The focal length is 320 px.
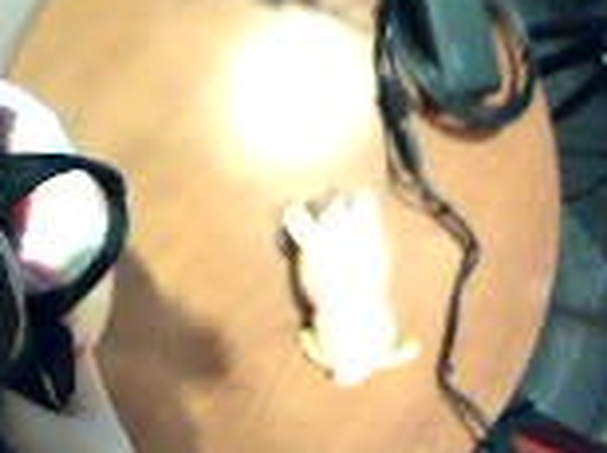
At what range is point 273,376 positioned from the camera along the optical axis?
212 mm

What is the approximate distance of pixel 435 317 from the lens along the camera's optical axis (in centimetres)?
24.3

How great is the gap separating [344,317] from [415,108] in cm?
16.5

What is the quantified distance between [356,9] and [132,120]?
0.188 metres

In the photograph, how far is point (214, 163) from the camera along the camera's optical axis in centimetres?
19.9

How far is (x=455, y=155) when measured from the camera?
24.2cm

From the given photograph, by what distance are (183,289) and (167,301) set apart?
1.4cm

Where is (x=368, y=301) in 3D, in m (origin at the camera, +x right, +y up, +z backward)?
(0.035, -0.042, -0.176)

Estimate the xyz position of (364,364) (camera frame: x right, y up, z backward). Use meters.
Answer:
(0.034, -0.085, -0.184)

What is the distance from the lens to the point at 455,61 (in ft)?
0.655

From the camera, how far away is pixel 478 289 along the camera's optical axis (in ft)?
0.827

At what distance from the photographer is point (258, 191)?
20.6cm

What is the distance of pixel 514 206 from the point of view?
0.260 metres

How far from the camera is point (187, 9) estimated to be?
0.185 metres

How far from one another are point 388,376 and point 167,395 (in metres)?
0.163

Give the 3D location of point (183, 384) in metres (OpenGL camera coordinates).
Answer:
(-0.084, -0.109, -0.198)

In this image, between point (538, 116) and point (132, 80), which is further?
point (538, 116)

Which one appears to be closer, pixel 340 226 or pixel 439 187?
pixel 340 226

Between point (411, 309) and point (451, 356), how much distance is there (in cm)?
6.4

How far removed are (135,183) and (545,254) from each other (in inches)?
14.63
